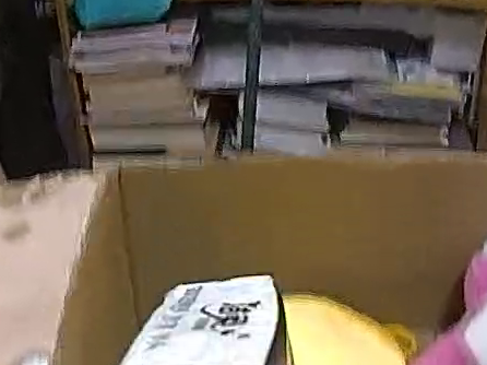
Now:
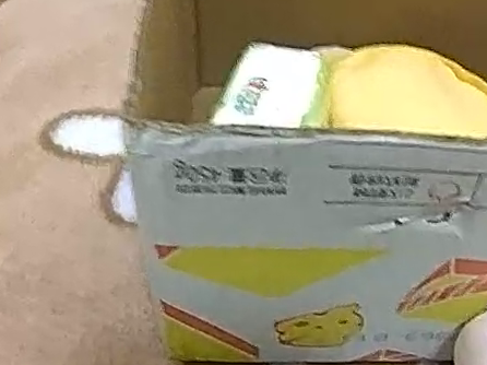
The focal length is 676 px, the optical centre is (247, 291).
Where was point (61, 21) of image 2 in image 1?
[29, 267]
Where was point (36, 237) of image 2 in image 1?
out of view
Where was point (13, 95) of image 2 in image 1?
out of view
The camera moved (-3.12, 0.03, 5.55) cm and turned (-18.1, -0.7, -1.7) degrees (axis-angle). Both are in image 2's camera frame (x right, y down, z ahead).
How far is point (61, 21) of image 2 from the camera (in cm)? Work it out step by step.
In image 1: (29, 267)
Lens distortion: too large to triangulate
Estimated depth ~ 35.6 cm
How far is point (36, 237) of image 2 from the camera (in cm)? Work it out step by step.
In image 1: out of view, so can't triangulate
Estimated depth ~ 26.5 cm
